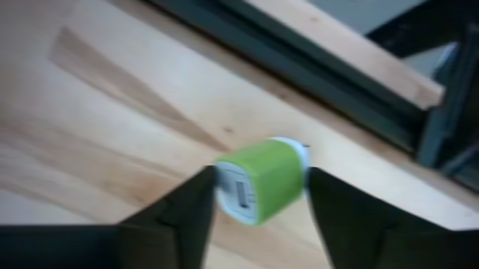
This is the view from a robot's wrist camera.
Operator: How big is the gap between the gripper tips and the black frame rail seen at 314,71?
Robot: 2 inches.
